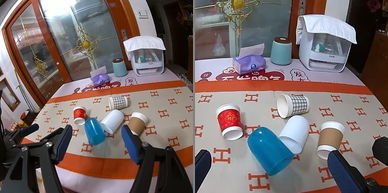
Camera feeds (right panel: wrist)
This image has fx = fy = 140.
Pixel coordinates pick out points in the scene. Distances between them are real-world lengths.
line length the spot at (314, 64) to the spot at (350, 67) - 258.3 cm
the white plastic cup near (296, 134) depth (from camera) - 33.0 cm
measured distance the white plastic cup near (296, 134) to the spot at (372, 78) - 224.5 cm
camera range to the spot at (242, 0) - 59.6 cm
viewer distance to the spot at (340, 133) - 34.8 cm
sensor-to-spot at (323, 91) distance - 61.2 cm
depth to the spot at (350, 67) - 294.8 cm
